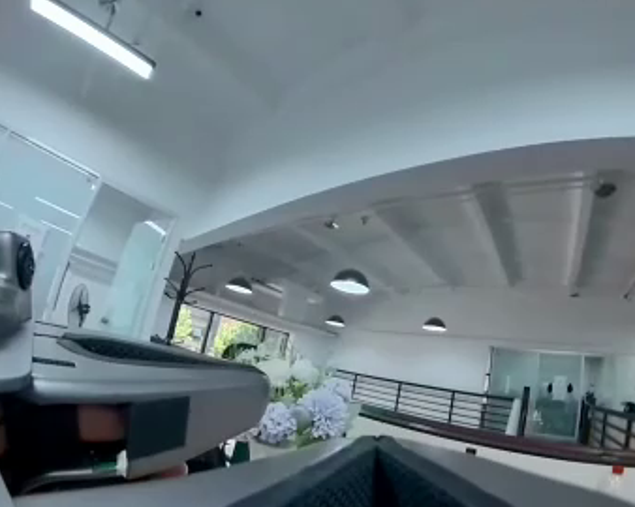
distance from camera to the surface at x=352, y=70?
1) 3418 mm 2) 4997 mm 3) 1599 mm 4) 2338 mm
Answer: 4
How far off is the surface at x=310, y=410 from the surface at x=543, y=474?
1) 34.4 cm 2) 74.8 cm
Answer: 2
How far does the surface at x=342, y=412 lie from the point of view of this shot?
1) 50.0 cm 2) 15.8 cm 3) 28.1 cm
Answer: 3
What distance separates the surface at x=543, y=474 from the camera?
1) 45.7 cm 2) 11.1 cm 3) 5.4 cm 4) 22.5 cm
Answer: 1
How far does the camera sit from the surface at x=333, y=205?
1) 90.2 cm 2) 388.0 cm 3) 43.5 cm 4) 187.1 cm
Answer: 4
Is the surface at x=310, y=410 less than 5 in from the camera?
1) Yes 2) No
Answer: 2
